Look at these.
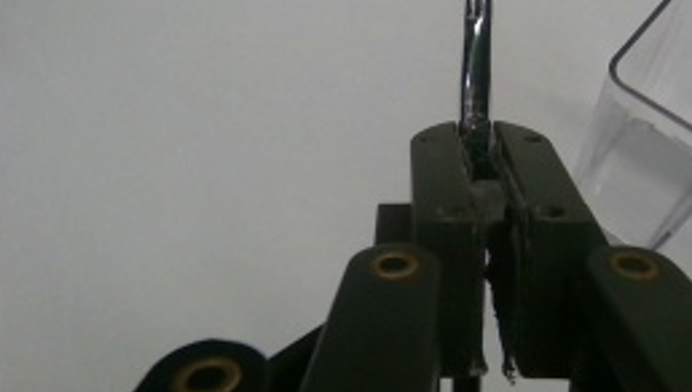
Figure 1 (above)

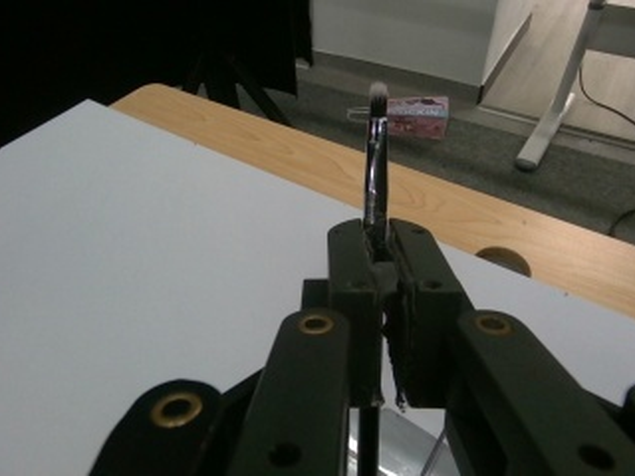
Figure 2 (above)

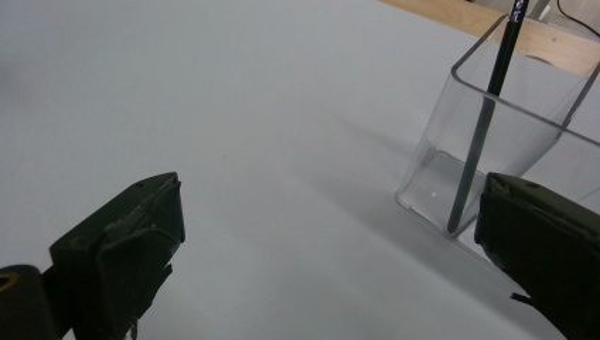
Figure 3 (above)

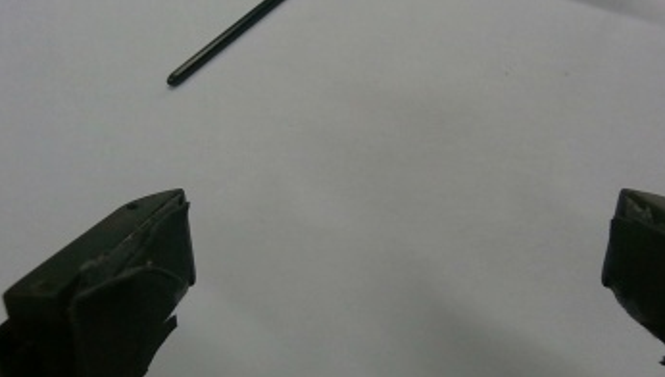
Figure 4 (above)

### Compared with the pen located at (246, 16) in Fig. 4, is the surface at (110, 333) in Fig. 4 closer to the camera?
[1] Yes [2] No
[1] Yes

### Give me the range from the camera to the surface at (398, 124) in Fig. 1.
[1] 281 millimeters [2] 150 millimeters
[1] 281 millimeters

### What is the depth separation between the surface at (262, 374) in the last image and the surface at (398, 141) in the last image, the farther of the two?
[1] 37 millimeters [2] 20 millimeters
[1] 37 millimeters

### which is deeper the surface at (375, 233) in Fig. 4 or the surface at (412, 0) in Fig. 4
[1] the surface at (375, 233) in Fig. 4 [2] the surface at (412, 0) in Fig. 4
[2] the surface at (412, 0) in Fig. 4

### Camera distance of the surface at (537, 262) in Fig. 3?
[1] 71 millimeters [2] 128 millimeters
[1] 71 millimeters

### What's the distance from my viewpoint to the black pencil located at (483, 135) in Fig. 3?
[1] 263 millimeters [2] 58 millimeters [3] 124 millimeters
[3] 124 millimeters

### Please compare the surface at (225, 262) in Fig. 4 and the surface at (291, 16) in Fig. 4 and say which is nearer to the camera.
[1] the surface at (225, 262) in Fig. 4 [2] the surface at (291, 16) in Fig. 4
[1] the surface at (225, 262) in Fig. 4

